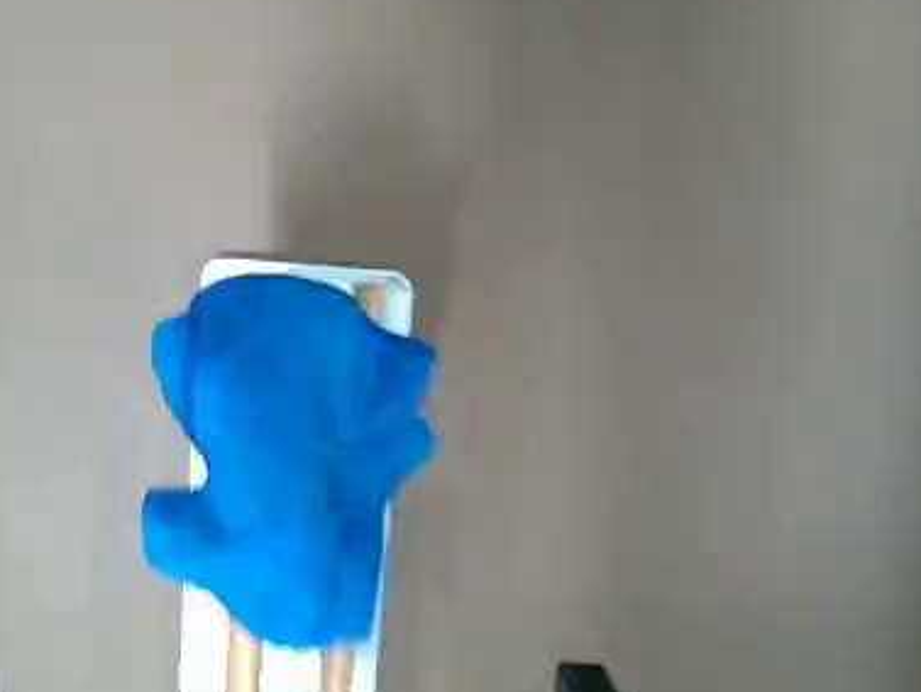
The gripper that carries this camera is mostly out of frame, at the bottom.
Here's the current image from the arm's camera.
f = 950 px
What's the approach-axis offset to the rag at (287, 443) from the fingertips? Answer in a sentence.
Ignoring sideways offset, the rag at (287, 443) is ahead of the fingertips along the gripper's axis by 16.9 centimeters.
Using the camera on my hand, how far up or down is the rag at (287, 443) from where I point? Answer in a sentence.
To line the gripper up with the rag at (287, 443) in its own frame, it must move 0.4 centimeters up.
